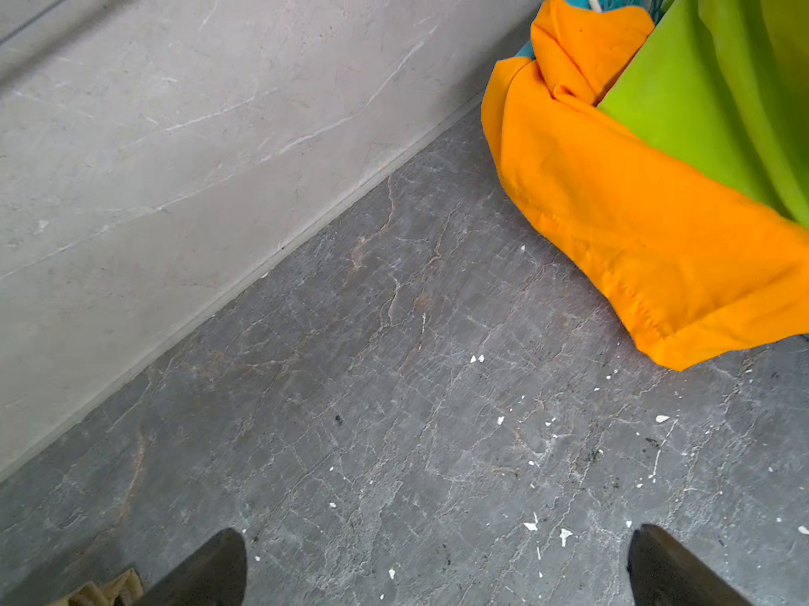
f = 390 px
Input: Tell me whether the orange shorts near (x=636, y=223) is left or right of the end effector.
Output: Right!
Input: how far ahead along the gripper direction is the orange shorts near (x=636, y=223)
Output: 206 mm more.
Input: Give the up/down error between the gripper's forward axis and the orange shorts near (x=636, y=223), measured in the wrist camera view.
Output: Moving 31 mm up aligns it.
